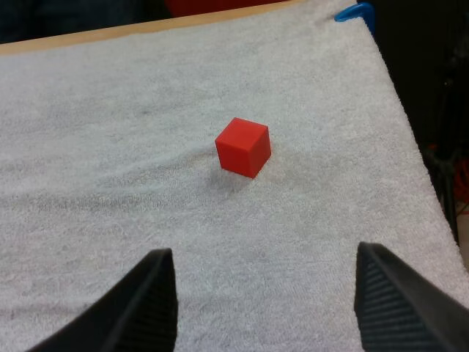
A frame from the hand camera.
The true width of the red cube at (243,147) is 5.9 cm.
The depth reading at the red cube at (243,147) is 41.9 cm.
